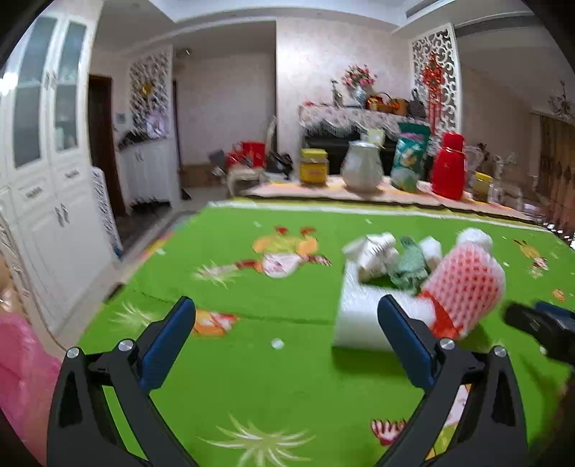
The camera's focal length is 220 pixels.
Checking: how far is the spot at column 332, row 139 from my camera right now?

212.4 cm

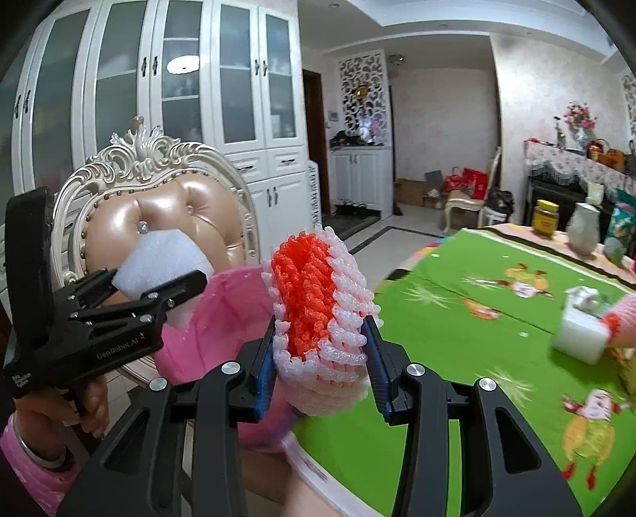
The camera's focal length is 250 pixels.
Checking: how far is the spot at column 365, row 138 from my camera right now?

312.9 cm

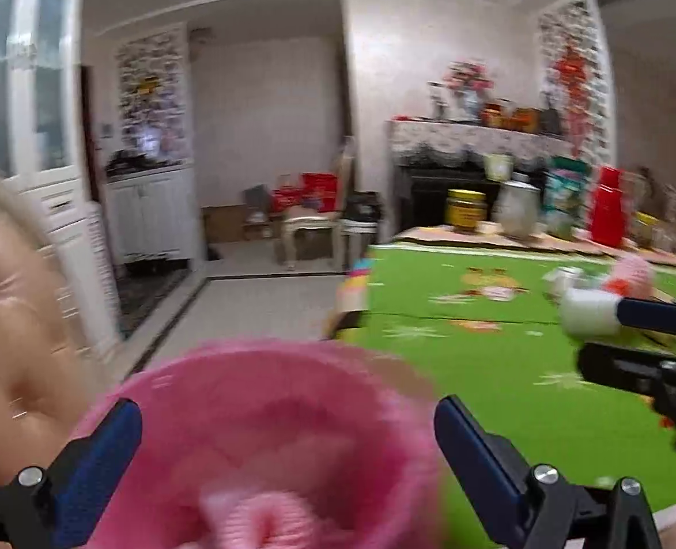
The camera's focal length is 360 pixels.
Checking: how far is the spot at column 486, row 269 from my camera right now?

62.5 cm

